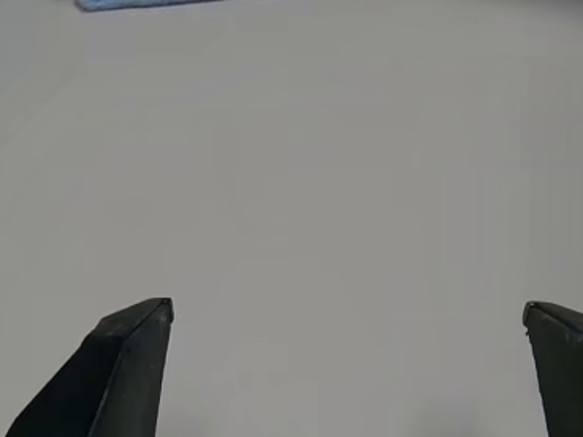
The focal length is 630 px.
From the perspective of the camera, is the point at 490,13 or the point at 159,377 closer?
the point at 159,377

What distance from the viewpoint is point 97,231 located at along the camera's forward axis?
25.9 centimetres

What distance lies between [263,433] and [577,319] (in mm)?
109

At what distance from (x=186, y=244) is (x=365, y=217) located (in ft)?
0.233

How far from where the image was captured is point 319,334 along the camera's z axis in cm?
20.9

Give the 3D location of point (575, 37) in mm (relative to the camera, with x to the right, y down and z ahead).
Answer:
(144, -92, 323)

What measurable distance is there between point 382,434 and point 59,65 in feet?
1.016

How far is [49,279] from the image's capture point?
241mm

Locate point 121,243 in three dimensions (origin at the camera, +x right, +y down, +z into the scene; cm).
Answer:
(-6.9, 1.0, 25.1)

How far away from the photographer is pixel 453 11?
36.2 centimetres

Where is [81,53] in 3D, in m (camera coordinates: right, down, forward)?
(-0.132, -0.103, 0.396)

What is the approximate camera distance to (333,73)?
1.087ft

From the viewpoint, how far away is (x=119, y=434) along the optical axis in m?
0.091

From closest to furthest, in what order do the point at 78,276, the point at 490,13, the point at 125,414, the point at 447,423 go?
the point at 125,414
the point at 447,423
the point at 78,276
the point at 490,13

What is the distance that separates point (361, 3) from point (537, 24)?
10.4 centimetres

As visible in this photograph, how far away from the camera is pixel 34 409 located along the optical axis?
84mm

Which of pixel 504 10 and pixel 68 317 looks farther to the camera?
pixel 504 10

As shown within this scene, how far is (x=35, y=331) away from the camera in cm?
22.2

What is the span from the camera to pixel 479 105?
0.292 m

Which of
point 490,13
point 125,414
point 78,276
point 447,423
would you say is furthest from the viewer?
point 490,13

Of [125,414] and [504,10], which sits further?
[504,10]

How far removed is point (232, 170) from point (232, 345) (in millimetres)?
95

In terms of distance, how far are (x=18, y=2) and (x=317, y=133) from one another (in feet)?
1.017
